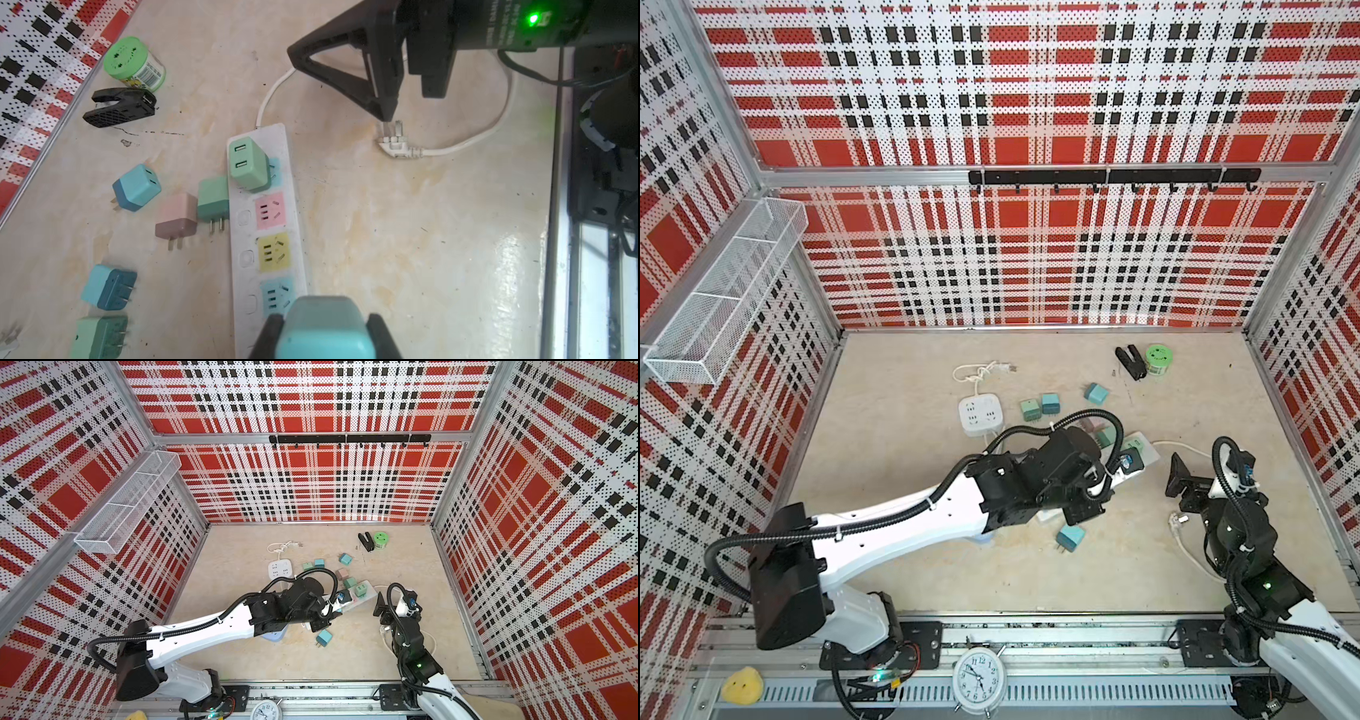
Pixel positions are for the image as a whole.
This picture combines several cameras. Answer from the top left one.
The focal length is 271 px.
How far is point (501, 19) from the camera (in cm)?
14.0
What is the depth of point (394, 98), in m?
0.16
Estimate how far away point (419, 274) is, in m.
0.27
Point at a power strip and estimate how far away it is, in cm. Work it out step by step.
Position in the image: (244, 230)
Endpoints: (230, 251), (302, 247)
Size in the image = √((302 - 230)² + (251 - 247)²) = 72 px
Physical size ≈ 7.9 cm
Depth = focal length × physical size / size in the image = 271 × 7.9 / 72 = 29.7 cm
